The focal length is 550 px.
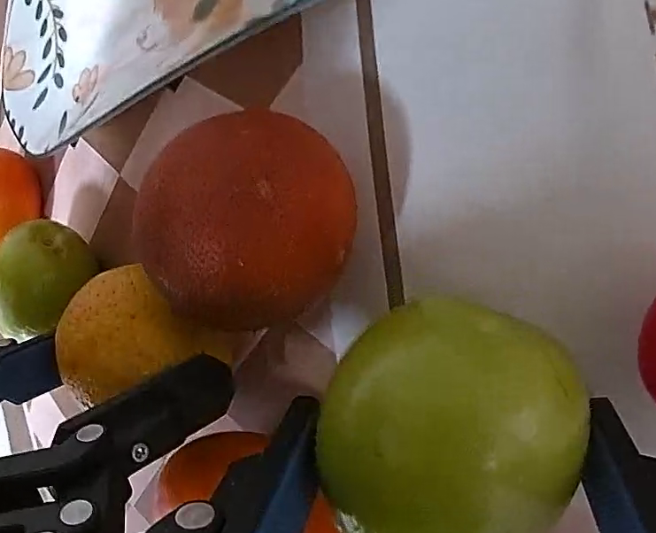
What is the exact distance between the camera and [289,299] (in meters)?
0.120

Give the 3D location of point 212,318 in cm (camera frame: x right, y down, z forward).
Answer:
(-2.6, 1.1, 12.1)

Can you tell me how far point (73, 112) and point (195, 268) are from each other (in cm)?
14.3

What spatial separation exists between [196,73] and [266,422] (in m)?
0.120

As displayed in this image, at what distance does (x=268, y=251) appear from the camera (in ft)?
0.369

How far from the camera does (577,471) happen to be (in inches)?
3.42

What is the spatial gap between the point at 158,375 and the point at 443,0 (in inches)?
4.73

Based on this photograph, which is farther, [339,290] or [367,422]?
[339,290]

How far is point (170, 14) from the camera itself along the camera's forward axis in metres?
0.179

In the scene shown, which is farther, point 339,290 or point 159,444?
point 339,290

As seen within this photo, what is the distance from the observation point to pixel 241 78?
0.169 metres

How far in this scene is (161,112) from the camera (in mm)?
194

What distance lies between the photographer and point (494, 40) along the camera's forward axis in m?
0.120

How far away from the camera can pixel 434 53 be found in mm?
129

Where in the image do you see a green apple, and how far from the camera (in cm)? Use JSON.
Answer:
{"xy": [453, 428], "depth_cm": 8.3}

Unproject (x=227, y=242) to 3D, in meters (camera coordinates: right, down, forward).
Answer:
(-0.021, -0.005, 0.111)

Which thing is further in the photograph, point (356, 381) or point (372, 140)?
point (372, 140)

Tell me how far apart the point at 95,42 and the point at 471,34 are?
0.559 feet
